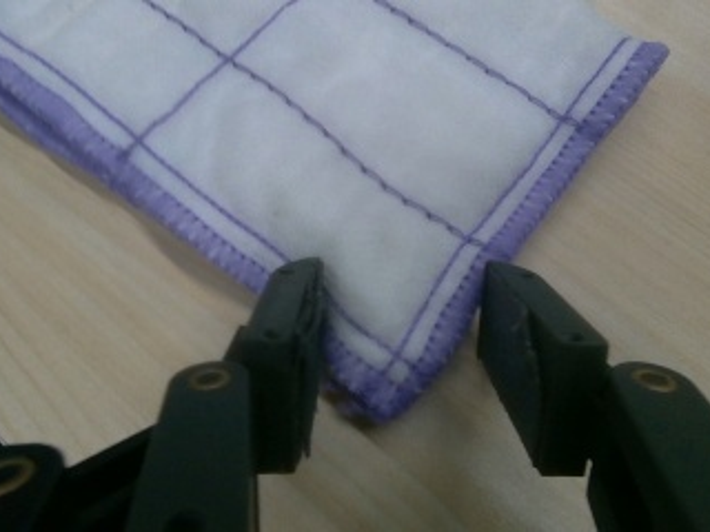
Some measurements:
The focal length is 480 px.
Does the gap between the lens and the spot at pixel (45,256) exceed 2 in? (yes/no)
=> Yes.
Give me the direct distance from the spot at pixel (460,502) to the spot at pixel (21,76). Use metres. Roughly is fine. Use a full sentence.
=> The distance separating the spot at pixel (460,502) and the spot at pixel (21,76) is roughly 0.15 m.
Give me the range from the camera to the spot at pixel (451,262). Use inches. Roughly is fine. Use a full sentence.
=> From the lens, the spot at pixel (451,262) is about 4 in away.
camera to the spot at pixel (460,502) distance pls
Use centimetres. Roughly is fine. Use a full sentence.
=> Along the camera's viewing axis, the spot at pixel (460,502) is 10 cm out.
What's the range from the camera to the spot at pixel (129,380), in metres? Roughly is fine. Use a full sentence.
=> Looking through the camera, the spot at pixel (129,380) is about 0.11 m away.
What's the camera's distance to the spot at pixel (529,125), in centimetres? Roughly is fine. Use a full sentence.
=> The distance between the lens and the spot at pixel (529,125) is 13 cm.
